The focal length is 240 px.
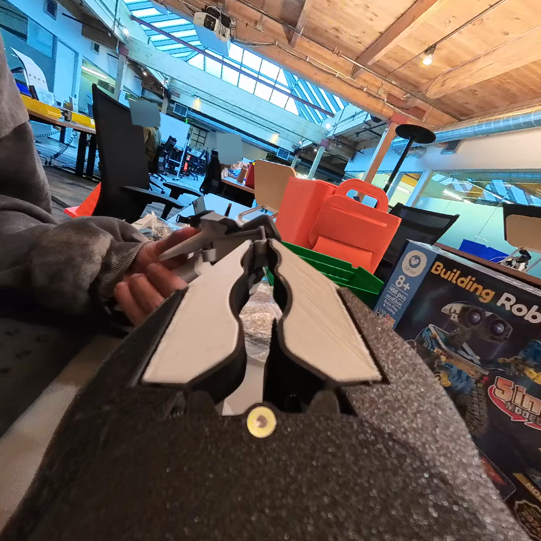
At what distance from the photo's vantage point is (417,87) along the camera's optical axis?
447.8 centimetres

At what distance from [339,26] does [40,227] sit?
17.392ft

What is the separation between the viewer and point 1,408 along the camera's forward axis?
6.70 inches

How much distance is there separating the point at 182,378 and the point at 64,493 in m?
0.027

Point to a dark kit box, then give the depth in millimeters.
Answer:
[476,337], 324 millimeters

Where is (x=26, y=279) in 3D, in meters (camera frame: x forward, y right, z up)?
(0.214, -0.220, -0.008)

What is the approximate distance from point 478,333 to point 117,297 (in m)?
0.425

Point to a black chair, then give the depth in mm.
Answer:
(122, 165), 1061 mm

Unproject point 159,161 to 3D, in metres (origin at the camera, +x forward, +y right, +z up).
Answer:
(3.903, -1.819, 1.777)

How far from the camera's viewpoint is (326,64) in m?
4.378

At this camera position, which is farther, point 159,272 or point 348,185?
point 348,185

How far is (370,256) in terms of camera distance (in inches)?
29.09

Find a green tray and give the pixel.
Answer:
(335, 275)

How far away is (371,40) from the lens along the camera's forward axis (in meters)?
3.800

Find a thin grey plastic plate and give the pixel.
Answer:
[259, 249]

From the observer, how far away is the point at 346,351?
2.83 inches

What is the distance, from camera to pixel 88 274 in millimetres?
218

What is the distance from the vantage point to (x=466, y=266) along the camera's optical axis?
34.8 centimetres

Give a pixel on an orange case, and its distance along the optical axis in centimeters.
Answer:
[335, 221], 67.1 centimeters

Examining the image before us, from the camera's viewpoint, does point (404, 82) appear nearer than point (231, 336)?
No

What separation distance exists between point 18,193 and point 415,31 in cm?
498.1

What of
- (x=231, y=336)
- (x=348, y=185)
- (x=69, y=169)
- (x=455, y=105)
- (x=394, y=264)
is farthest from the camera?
(x=455, y=105)
